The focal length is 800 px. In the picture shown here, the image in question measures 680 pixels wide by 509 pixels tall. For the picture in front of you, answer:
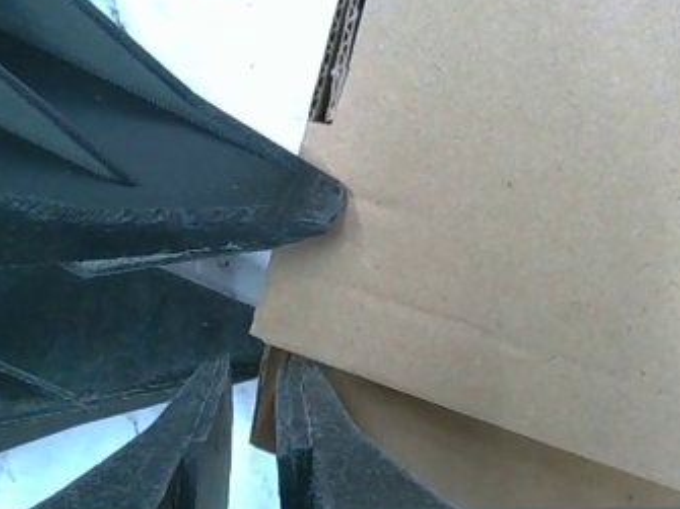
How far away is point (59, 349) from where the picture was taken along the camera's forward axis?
0.140m

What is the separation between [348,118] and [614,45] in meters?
0.045

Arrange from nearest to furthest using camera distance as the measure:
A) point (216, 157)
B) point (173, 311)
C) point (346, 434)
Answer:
point (346, 434), point (216, 157), point (173, 311)

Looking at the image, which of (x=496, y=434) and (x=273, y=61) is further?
(x=273, y=61)

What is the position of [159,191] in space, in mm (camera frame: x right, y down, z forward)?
(-27, -9, 118)

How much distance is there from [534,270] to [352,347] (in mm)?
34

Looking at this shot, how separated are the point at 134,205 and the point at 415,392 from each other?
59 mm

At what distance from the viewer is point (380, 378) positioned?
14.1 cm

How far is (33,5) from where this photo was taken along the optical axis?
0.125 meters

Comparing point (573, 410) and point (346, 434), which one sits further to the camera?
point (573, 410)

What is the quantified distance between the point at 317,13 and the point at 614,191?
70mm

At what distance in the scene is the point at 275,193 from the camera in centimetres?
12.8

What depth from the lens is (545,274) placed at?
13.6 cm

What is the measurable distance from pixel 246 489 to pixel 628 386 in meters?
0.090

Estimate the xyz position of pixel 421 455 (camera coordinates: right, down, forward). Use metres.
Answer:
(0.015, 0.037, 0.145)

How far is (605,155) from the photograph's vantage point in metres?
0.134

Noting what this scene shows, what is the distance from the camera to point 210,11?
0.552 feet

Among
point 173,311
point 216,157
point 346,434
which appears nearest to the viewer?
point 346,434

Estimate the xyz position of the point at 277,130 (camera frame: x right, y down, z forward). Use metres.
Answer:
(-0.013, -0.026, 0.169)

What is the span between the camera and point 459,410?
139 mm

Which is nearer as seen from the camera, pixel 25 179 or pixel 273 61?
pixel 25 179

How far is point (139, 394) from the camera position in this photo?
0.142 meters
